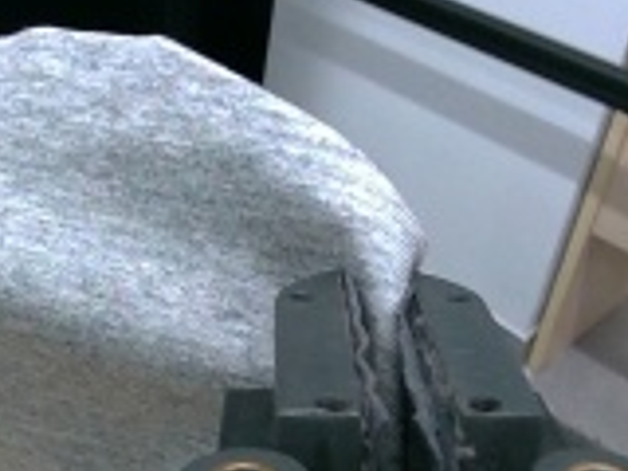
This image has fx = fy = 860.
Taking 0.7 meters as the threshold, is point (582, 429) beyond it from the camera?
Yes
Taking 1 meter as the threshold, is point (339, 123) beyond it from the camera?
Yes
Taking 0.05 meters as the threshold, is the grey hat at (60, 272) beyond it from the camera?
Yes
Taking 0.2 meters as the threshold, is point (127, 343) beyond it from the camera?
No
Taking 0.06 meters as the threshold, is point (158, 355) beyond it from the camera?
Yes
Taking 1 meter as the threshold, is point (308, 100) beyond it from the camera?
Yes
